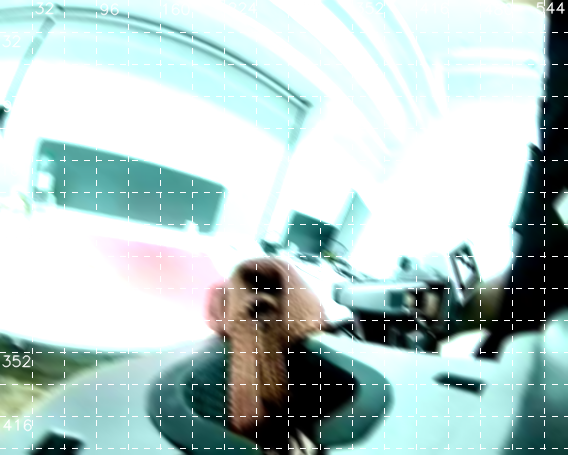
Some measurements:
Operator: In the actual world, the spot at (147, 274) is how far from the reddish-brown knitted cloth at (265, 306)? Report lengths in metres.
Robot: Roughly 0.379 m in a straight line.
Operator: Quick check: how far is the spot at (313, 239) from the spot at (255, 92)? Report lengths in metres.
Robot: About 1.034 m apart.
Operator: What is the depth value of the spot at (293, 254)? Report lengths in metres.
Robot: 1.061 m from the camera.
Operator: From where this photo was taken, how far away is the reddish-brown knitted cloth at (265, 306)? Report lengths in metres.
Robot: Its depth is about 0.087 m.
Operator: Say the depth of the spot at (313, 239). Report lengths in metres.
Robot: Depth: 1.208 m.
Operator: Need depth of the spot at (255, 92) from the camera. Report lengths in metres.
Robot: Depth: 0.987 m.
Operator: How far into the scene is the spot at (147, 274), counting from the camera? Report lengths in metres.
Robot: Close to 0.319 m.
